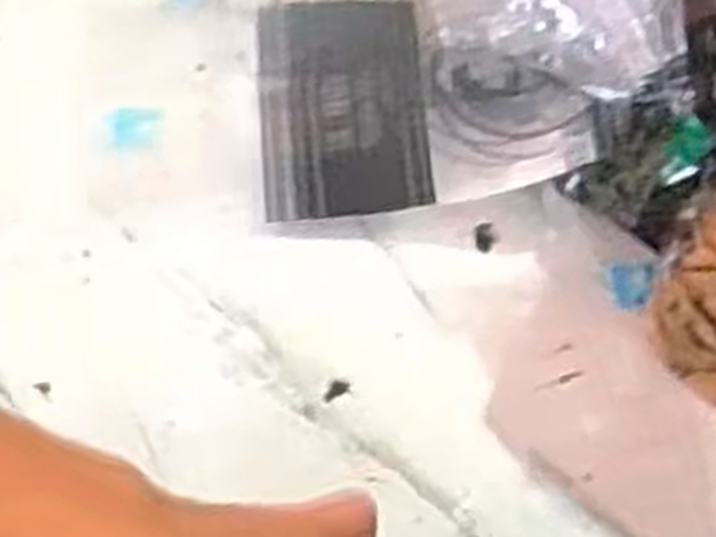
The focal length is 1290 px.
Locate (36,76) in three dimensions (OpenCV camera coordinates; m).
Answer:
(-0.154, -0.092, 0.607)

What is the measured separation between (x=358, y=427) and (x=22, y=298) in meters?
0.16

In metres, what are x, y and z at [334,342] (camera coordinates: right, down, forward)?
(-0.010, 0.032, 0.565)

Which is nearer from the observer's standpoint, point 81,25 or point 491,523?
point 491,523

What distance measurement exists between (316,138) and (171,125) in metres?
0.07

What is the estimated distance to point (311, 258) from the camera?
0.58 m

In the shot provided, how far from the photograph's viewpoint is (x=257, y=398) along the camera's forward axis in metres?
0.55

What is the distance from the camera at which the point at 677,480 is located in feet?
1.83

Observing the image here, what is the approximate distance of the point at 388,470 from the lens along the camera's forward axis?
54.5cm

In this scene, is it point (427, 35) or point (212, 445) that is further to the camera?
point (427, 35)

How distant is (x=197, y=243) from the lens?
58.0 cm

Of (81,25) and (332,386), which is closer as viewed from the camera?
(332,386)

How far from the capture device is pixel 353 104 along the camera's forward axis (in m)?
0.61

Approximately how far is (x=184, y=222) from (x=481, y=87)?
151mm

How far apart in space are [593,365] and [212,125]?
0.21 meters

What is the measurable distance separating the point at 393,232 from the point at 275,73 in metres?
0.10

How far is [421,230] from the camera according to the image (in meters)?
0.59

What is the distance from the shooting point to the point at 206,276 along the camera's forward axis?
57.1cm

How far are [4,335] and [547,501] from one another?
0.24 metres

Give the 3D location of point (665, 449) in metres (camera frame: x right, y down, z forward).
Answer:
(0.130, 0.076, 0.564)

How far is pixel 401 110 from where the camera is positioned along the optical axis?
60.7 cm
